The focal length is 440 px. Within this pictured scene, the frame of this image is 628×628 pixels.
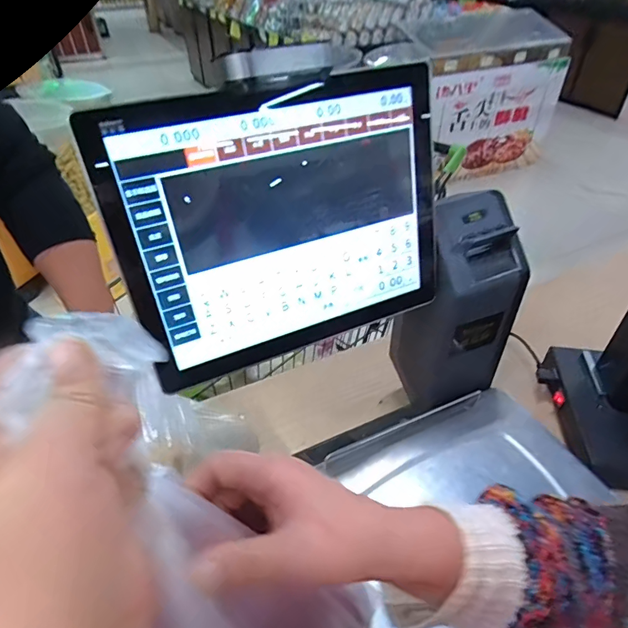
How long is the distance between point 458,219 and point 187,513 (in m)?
0.476

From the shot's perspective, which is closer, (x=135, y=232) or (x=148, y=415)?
(x=135, y=232)

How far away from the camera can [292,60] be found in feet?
1.189

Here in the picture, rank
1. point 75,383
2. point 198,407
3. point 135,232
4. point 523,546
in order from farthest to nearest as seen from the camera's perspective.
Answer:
point 198,407 → point 135,232 → point 523,546 → point 75,383

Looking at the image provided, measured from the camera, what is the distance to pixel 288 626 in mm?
265

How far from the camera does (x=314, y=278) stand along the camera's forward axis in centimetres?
49.8

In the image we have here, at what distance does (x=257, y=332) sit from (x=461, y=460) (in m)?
0.338

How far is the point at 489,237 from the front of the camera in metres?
0.562

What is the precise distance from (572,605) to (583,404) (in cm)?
53.8

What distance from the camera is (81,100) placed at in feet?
7.235

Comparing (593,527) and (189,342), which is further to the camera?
(189,342)

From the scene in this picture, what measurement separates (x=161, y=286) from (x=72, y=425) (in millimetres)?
289

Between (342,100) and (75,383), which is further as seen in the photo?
(342,100)

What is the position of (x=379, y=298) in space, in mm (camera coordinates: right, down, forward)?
(81, -19, 545)

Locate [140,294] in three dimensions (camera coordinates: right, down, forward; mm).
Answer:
(-165, -19, 422)

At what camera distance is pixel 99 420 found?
0.534 feet

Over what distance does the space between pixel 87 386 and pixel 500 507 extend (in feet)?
0.911

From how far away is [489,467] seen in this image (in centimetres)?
59.6

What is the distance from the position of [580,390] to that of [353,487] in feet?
1.451

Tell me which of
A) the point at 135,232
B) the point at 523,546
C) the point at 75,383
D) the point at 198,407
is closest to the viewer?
the point at 75,383

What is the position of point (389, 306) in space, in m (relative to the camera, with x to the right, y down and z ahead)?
(0.095, -0.009, 0.557)

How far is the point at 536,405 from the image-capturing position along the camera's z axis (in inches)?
32.60

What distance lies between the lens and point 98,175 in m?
0.370
